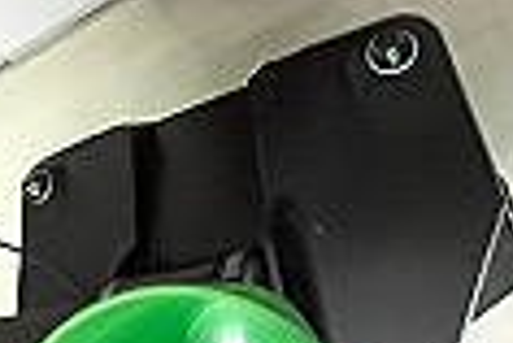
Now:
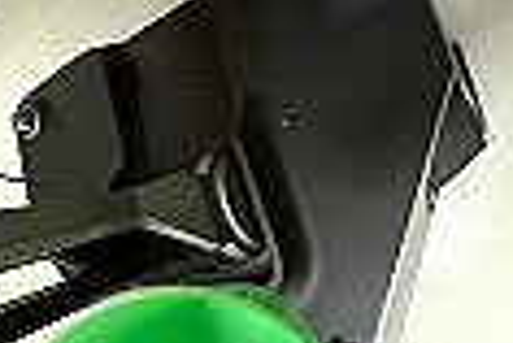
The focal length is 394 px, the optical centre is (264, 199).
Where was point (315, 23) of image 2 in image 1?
[359, 137]
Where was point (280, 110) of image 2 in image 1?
[314, 216]
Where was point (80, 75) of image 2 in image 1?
[104, 149]
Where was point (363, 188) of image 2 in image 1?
[400, 313]
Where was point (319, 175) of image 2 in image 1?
[352, 292]
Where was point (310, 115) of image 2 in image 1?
[347, 225]
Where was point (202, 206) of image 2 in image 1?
hidden
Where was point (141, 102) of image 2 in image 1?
[163, 184]
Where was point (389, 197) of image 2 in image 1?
[429, 327]
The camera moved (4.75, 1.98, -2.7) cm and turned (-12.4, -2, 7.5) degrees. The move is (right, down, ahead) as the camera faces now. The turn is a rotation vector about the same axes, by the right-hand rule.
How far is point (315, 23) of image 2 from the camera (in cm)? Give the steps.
Same point in image 1: (359, 137)
Lens distortion: small
Without the rotation = (359, 137) rotated by (12.4, 2, -7.5) degrees = (365, 30)
Shift in x = 365 - 315 = 50 px
Pixels from centre = 365 - 264 = 101 px
Depth = (focal length * move right - pixels from centre * move ahead) / shift = (394 * 4.75 - 101 * (-2.7)) / 50 = (1871.5 - (-272.7)) / 50 = 2144.2 / 50 = 42.9 cm
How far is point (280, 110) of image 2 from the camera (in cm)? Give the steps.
Same point in image 1: (314, 216)
Lens distortion: small
Without the rotation = (314, 216) rotated by (12.4, 2, -7.5) degrees = (325, 122)
Shift in x = 325 - 280 = 45 px
Pixels from centre = 325 - 264 = 61 px
Depth = (focal length * move right - pixels from centre * move ahead) / shift = (394 * 4.75 - 61 * (-2.7)) / 45 = (1871.5 - (-164.7)) / 45 = 2036.2 / 45 = 45.2 cm
